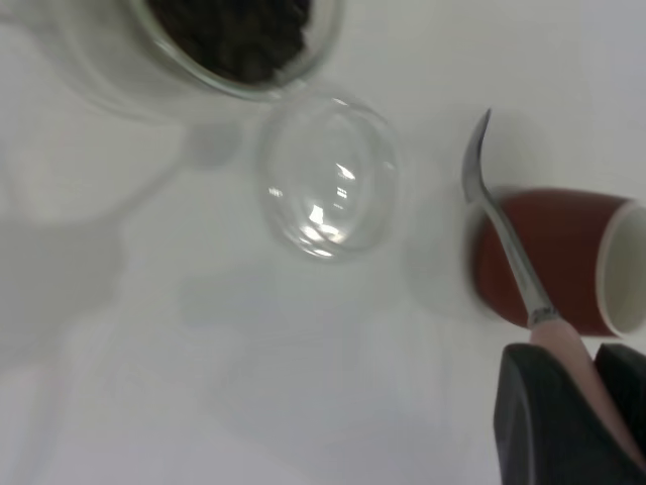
<question>Which object lies further away from the lens, the spot at (514, 207) or the spot at (306, 190)?
a. the spot at (306, 190)
b. the spot at (514, 207)</question>
<answer>b</answer>
<question>Find the real distance, not the image one, between the spot at (586, 225) and the spot at (132, 466).
a. 14 centimetres
b. 7 centimetres
c. 27 centimetres
d. 4 centimetres</question>
<answer>c</answer>
<question>If I drew a straight line from the spot at (173, 108) to the spot at (306, 190), how long would it be?
a. 16 centimetres
b. 8 centimetres</question>
<answer>b</answer>
